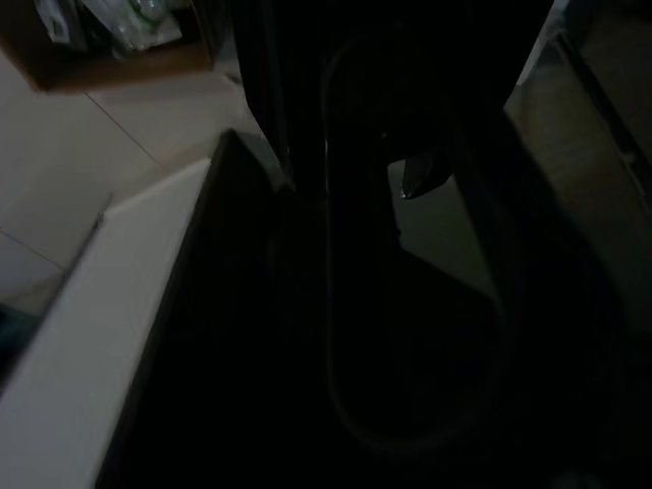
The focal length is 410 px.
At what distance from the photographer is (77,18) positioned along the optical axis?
1.980 feet

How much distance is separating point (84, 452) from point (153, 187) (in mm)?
571

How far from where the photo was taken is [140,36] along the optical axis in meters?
0.605

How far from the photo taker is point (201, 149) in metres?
0.857

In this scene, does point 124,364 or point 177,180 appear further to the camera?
point 177,180

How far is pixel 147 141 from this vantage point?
2.798 ft

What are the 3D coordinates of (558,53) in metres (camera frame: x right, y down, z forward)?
(0.413, -0.352, 0.719)

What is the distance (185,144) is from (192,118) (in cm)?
6.2

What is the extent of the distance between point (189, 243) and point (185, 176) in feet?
0.814

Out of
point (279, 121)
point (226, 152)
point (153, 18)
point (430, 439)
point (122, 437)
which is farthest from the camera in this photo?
point (226, 152)

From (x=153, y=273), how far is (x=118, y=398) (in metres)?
0.210

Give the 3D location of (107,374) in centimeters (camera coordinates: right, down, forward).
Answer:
(-28.1, 15.9, 50.7)

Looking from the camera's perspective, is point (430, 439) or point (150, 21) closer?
point (430, 439)

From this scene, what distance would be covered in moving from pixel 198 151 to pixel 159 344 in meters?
0.493

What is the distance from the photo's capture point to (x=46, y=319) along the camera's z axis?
0.737 metres

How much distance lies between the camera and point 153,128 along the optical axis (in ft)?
2.735

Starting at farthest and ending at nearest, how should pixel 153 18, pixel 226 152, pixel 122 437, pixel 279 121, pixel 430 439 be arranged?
pixel 226 152, pixel 153 18, pixel 122 437, pixel 279 121, pixel 430 439

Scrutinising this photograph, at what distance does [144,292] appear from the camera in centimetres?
59.4

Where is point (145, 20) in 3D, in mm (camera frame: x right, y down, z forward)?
(-266, -332, 579)

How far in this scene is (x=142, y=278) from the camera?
0.630 metres

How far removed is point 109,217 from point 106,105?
0.242 metres

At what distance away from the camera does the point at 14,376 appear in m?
0.652
